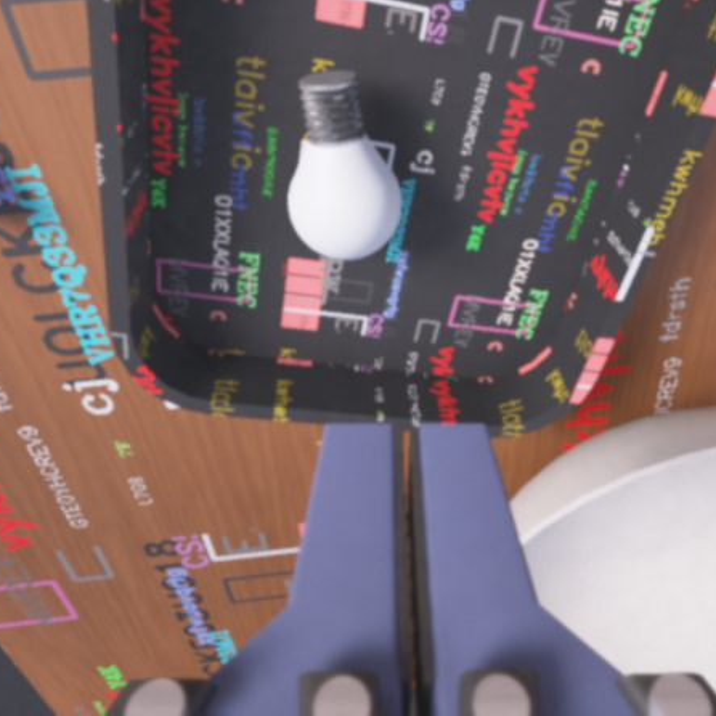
How far is the tray @ (479, 129) displaced sideways from the gripper fingers (centimetres)? 2.3 centimeters right
to reach the spot at pixel (480, 230) do the jaws go right? Write 1 for yes and 0 for no. 1
Tell me the sideways offset of the bulb @ (341, 174) relative to the end effector. Measure in centimetres. 1.2 centimeters left
How far to the left or right of where the gripper is pointing is the spot at pixel (113, 5) (centimetres)? 5.5 centimeters left
